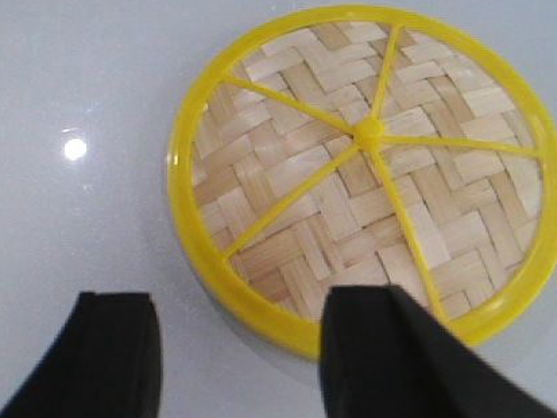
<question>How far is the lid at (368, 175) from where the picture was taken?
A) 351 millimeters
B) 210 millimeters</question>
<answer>A) 351 millimeters</answer>
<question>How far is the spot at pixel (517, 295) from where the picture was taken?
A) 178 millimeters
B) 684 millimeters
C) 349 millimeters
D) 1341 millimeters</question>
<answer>C) 349 millimeters</answer>
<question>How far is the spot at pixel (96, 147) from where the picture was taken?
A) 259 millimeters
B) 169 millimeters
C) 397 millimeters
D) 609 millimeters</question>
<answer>C) 397 millimeters</answer>
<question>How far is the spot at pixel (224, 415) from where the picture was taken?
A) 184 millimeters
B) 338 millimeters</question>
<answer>B) 338 millimeters</answer>
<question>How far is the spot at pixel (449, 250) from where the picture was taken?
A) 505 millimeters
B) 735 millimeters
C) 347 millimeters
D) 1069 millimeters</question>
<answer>C) 347 millimeters</answer>
